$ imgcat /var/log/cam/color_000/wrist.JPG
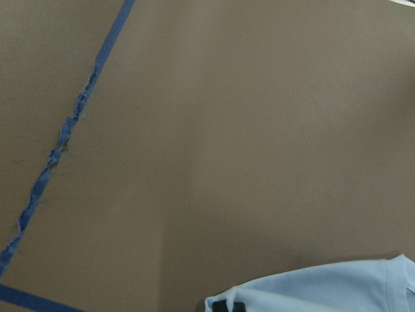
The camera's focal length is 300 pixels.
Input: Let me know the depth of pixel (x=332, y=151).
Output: 11.4 inches
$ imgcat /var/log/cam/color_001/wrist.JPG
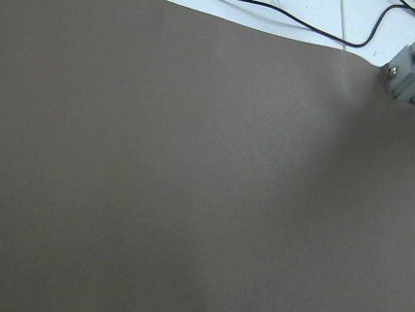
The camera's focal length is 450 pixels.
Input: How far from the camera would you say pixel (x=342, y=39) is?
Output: 20.6 inches
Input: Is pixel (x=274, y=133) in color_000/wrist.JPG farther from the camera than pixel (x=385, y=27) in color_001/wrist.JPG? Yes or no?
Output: no
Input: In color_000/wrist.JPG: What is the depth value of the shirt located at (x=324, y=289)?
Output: 9.8 inches
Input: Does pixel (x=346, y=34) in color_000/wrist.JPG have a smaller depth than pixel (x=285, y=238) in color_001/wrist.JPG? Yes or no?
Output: no
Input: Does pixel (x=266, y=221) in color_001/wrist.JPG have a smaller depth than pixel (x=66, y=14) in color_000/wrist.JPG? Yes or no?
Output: yes
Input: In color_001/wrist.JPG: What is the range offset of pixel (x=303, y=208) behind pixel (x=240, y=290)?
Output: 1.4 inches
